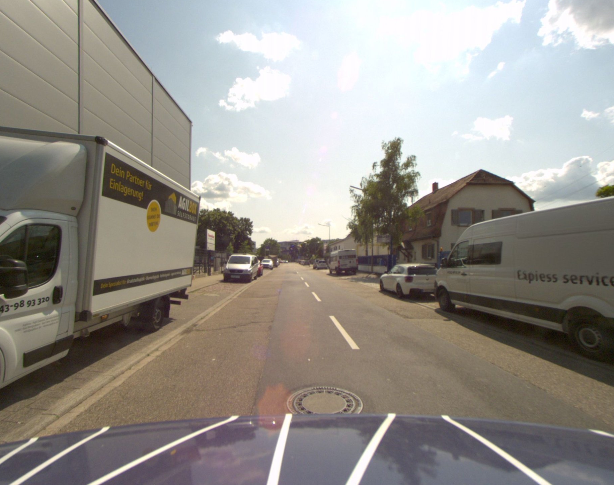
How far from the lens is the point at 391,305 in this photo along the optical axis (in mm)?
11540

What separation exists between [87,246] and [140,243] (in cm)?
133

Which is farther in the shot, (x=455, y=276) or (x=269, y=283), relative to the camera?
(x=269, y=283)

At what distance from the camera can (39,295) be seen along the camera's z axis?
3.23m

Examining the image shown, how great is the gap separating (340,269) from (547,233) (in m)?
25.0

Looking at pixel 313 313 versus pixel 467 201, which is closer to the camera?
pixel 313 313

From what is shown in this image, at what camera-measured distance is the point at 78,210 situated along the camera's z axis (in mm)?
3722

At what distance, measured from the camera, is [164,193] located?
580cm

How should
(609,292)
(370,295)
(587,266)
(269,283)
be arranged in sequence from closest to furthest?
1. (609,292)
2. (587,266)
3. (370,295)
4. (269,283)

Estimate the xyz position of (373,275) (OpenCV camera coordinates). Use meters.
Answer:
(6.24, 3.19, 29.21)

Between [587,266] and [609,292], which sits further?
[587,266]

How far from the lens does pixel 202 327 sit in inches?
298

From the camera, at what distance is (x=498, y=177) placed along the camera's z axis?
92.4 feet

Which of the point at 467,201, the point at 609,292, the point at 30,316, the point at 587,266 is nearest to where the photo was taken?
the point at 30,316

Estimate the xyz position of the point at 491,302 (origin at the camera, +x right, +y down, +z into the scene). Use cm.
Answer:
(424, 141, 726)

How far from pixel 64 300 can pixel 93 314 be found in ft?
1.64

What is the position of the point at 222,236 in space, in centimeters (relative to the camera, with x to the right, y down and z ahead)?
(-1907, -126, 6757)

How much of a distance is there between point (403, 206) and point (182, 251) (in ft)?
83.4

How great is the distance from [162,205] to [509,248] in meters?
7.17

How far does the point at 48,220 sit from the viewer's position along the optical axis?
10.9 ft

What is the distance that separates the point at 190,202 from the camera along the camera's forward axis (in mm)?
7333

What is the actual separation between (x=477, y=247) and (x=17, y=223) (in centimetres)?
875

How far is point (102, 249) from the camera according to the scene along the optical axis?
4010mm
